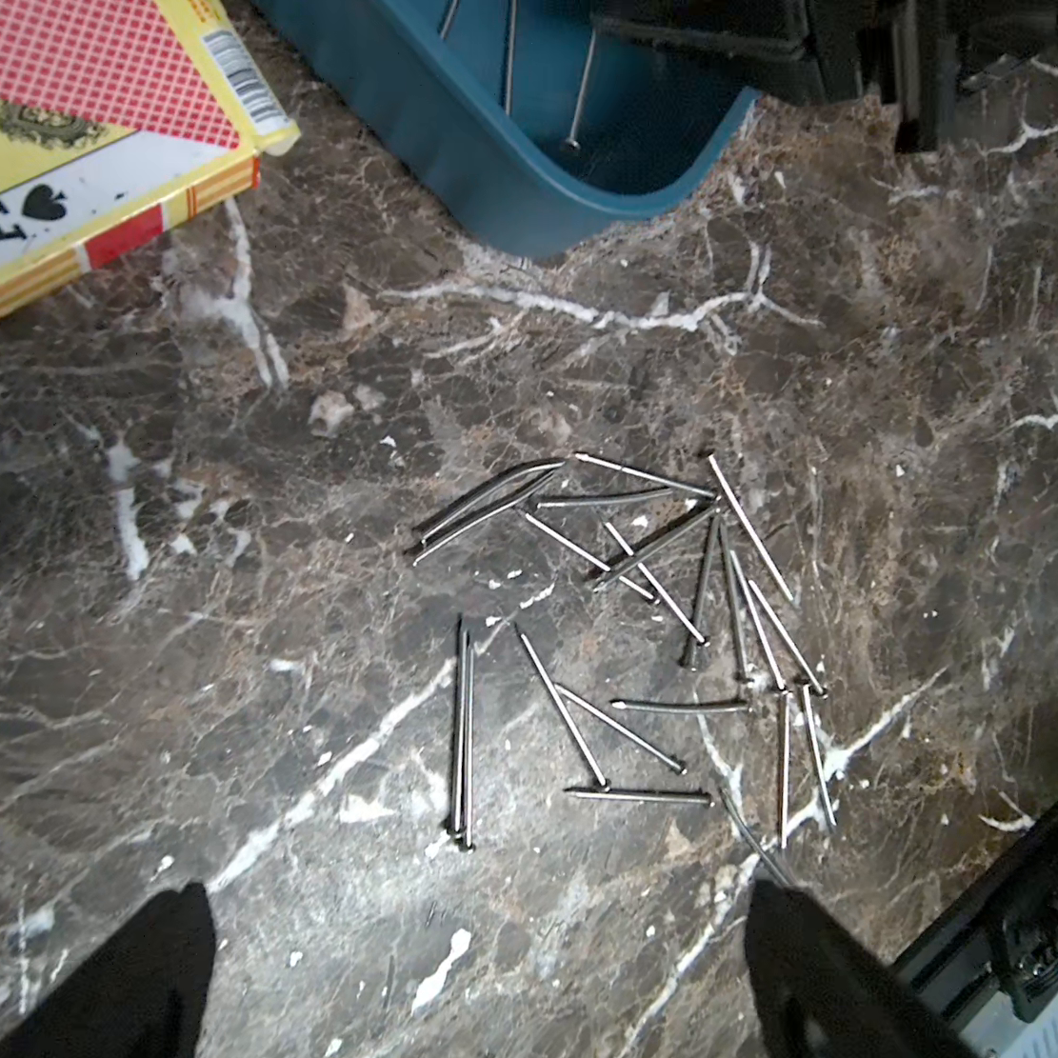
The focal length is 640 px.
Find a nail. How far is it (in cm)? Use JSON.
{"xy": [736, 506], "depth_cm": 29.7}
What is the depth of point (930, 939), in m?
0.355
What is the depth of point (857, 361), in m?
0.337
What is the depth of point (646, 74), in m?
0.275
